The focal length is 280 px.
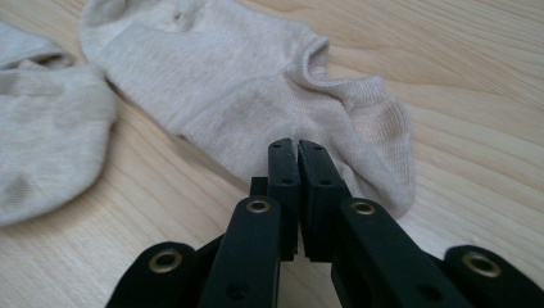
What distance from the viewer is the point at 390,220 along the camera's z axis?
0.065m

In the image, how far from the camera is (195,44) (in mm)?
135

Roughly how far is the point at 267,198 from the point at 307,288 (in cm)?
4.5

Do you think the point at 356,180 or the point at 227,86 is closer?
the point at 356,180

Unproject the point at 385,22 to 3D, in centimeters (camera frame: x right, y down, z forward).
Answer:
(6.5, -7.4, 15.7)

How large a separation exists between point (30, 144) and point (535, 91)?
0.763 feet

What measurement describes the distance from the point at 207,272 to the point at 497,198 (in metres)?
0.118

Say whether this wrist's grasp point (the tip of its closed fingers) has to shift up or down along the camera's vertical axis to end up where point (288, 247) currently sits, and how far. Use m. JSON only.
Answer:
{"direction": "down", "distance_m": 0.018}

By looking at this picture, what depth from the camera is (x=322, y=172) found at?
0.079 m

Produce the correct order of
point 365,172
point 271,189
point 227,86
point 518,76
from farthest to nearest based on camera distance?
1. point 518,76
2. point 227,86
3. point 365,172
4. point 271,189

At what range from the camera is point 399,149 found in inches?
4.00

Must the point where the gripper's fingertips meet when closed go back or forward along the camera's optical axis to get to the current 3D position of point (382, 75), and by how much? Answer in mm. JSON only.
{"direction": "forward", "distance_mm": 27}

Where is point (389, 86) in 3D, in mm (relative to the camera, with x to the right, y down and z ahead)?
(58, -33, 136)

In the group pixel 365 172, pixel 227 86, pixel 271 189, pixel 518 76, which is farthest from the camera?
pixel 518 76

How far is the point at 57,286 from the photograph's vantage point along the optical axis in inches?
3.74

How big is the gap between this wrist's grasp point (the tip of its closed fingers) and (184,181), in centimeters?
4.4

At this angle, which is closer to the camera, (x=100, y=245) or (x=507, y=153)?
(x=100, y=245)

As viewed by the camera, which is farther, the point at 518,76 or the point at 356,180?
the point at 518,76

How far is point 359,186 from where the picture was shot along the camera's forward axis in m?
0.098

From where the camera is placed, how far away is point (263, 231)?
61 millimetres

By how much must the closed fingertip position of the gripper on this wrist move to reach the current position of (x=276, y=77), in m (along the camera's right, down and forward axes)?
(-0.007, -0.039, 0.007)

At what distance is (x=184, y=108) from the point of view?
4.40 inches

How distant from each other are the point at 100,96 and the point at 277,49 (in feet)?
0.274

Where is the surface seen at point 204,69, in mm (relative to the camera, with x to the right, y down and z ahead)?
(-30, -38, 125)

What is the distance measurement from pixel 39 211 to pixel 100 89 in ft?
0.181

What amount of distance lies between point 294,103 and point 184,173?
0.175 feet

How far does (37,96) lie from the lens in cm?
12.4
